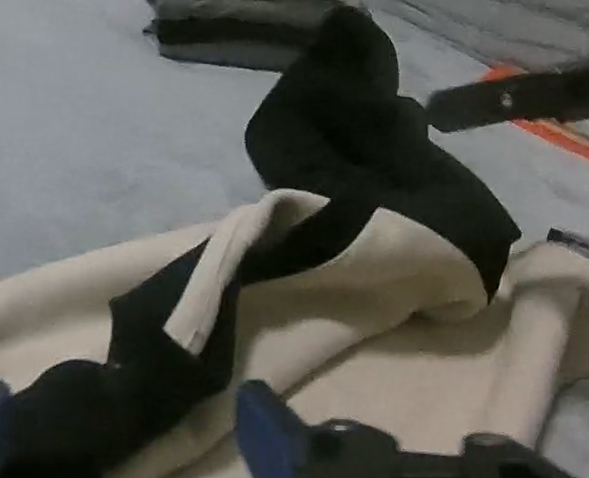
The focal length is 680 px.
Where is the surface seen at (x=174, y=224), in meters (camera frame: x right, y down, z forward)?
(-0.059, -0.007, 0.333)

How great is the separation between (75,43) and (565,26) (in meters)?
0.551

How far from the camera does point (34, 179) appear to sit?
338mm

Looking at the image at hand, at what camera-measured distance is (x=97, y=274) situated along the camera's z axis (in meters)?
0.244

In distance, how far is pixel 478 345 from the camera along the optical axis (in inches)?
11.44

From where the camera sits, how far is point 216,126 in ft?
1.491

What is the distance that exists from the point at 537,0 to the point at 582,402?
60.2cm

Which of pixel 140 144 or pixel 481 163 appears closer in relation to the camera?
pixel 140 144

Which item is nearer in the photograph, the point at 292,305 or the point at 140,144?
the point at 292,305

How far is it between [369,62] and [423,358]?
0.769 feet

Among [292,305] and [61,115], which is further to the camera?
[61,115]

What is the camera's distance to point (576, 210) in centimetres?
47.2

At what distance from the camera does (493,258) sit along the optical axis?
0.915ft

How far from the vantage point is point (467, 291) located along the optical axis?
27.8cm

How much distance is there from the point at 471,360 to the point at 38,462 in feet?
0.633

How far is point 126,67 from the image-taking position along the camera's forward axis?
525mm

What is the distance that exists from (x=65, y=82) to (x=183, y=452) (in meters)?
0.361

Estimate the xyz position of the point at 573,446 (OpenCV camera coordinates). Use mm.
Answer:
(121, 84, 259)

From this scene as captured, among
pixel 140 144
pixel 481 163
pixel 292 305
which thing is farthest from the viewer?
pixel 481 163

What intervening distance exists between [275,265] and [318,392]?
1.96 inches

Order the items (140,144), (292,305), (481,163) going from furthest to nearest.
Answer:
(481,163) > (140,144) > (292,305)

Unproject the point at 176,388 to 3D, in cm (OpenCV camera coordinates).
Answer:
(-3.2, 4.1, 18.2)

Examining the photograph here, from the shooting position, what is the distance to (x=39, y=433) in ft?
0.502
